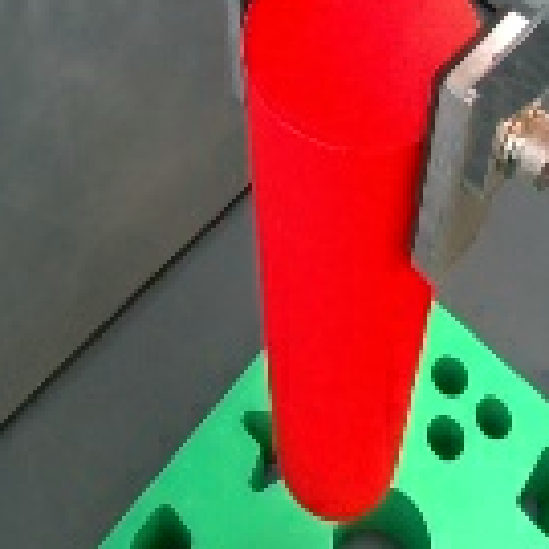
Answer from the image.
<question>From the camera's point of view, is the red cylinder @ (331,282) or the green board @ (209,546) farther away?</question>
<answer>green board</answer>
<question>What is the range offset of the surface at (164,180) behind the surface at (461,91) (inches)? Just the number.</question>
<answer>14.5</answer>
<question>How far off is the surface at (193,376) from whoever took this picture (inches)? Just the number.</question>
<answer>17.5</answer>
<question>Q: distance between the green board @ (209,546) and the red cylinder @ (331,282) (inches)? Just the number.</question>
<answer>8.7</answer>
<question>Compute the depth of the surface at (368,237) in camera coordinates. Answer in inches. Just the number.</question>
<answer>5.6</answer>
<question>Estimate the true distance between the surface at (99,185) and the surface at (461,91). Answer in inches. Just the number.</question>
<answer>14.9</answer>
